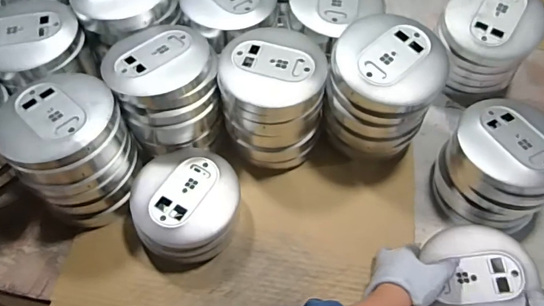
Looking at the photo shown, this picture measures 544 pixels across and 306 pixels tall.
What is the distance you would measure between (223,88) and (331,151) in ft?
0.654

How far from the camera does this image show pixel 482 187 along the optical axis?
1.768ft

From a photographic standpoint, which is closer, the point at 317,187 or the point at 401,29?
the point at 401,29

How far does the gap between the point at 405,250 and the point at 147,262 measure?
32.6 cm

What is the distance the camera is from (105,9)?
583 millimetres

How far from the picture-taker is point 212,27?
1.932 ft

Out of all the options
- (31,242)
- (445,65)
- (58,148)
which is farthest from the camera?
(31,242)

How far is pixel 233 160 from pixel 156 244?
175 millimetres

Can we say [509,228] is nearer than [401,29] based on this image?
No

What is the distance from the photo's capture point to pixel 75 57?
59.2 cm

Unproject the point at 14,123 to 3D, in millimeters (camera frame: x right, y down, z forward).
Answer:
(-291, -33, 486)

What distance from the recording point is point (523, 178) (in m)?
0.494

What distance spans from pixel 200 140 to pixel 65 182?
183mm

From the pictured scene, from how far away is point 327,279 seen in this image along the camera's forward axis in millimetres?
554

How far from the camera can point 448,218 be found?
1.949 feet

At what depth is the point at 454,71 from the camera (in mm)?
666

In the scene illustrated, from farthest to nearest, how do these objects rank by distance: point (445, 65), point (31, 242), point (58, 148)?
point (31, 242), point (445, 65), point (58, 148)

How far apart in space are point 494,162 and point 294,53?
10.72 inches

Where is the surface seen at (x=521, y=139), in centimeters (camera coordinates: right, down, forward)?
(30.3, -1.6, 52.2)

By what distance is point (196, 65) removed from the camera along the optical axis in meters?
0.544

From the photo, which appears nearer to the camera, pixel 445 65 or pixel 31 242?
pixel 445 65

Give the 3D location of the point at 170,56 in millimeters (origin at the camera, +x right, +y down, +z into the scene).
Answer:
(-127, -122, 541)

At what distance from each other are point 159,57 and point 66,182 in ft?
0.628
